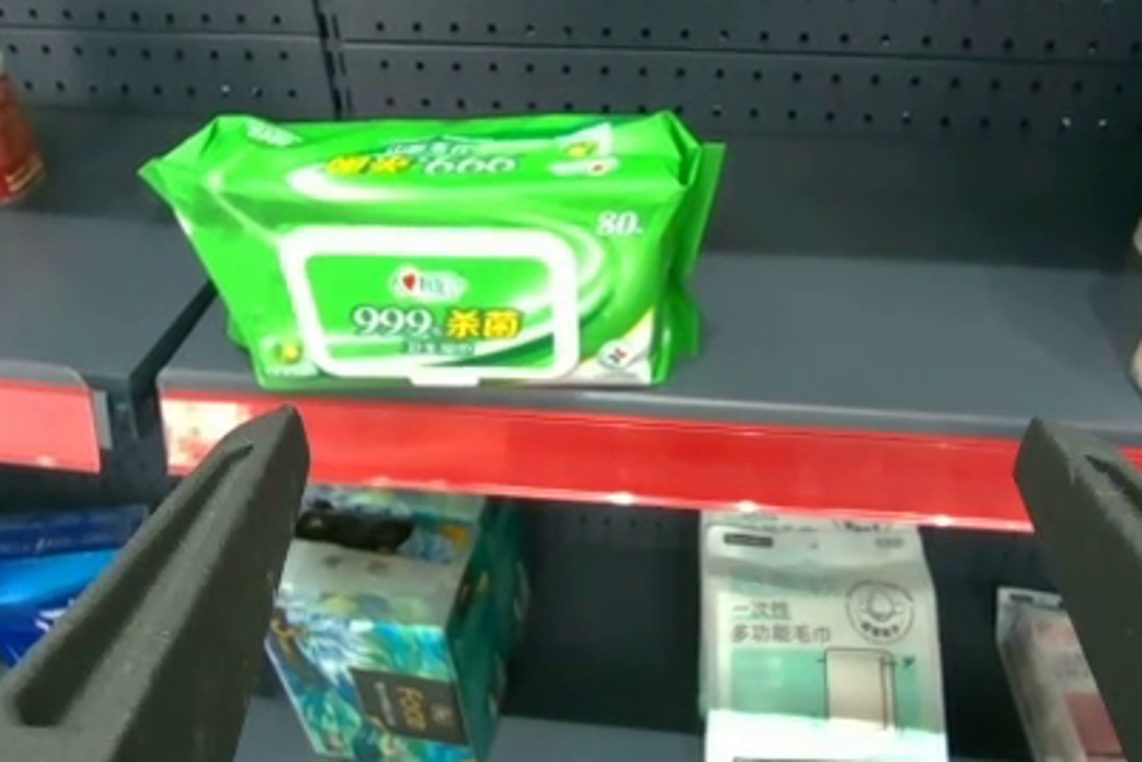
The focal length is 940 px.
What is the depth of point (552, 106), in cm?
59.9
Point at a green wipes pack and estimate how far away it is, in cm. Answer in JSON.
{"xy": [436, 245], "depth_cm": 34.6}
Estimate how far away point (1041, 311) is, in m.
0.46
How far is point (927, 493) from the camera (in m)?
0.40
